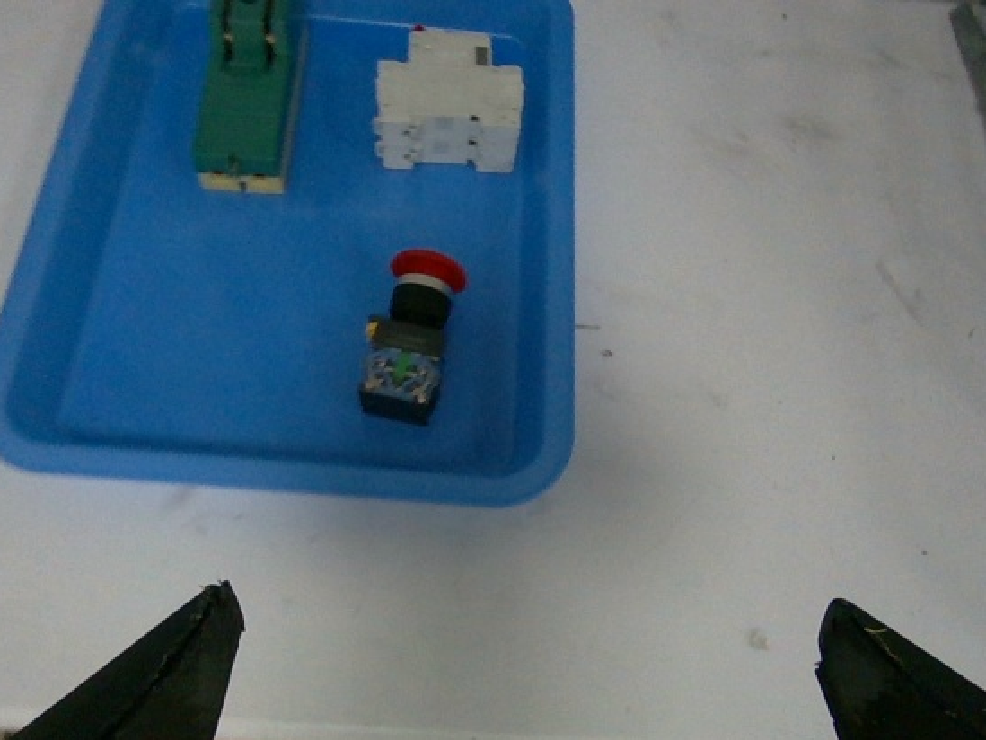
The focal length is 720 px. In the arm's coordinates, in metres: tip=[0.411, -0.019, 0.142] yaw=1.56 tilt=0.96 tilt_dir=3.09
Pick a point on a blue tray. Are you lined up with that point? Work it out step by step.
Blue tray: at (115, 360)
Spot straight below the gripper: (429, 715)
Gap right in the image ≈ -0.161 m
Gap up in the image ≈ 0.159 m
Image right, in the arm's axes = (cos(yaw), sin(yaw)) = (cos(1.56), sin(1.56)) = (0.011, 1.000)
Image up, in the arm's axes = (-sin(yaw), cos(yaw)) = (-1.000, 0.011)
Move = gap right · image right + gap up · image up = -0.161 · (0.011, 1.000) + 0.159 · (-1.000, 0.011) = (-0.161, -0.159) m
New position = tip + move = (0.411, -0.019) + (-0.161, -0.159) = (0.250, -0.178) m
Distance to move = √((-0.161)² + (-0.159)²) = 0.226 m
Lined up (within 0.02 m)? 0.226 ≥ 0.02, so no
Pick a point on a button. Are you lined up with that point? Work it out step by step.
Button: at (410, 340)
Spot straight below the gripper: (429, 715)
Gap right in the image ≈ -0.017 m
Gap up in the image ≈ 0.157 m
Image right, in the arm's axes = (cos(yaw), sin(yaw)) = (cos(1.56), sin(1.56)) = (0.011, 1.000)
Image up, in the arm's axes = (-sin(yaw), cos(yaw)) = (-1.000, 0.011)
Move = gap right · image right + gap up · image up = -0.017 · (0.011, 1.000) + 0.157 · (-1.000, 0.011) = (-0.157, -0.015) m
New position = tip + move = (0.411, -0.019) + (-0.157, -0.015) = (0.254, -0.034) m
Distance to move = √((-0.157)² + (-0.015)²) = 0.158 m
Lined up (within 0.02 m)? 0.158 ≥ 0.02, so no
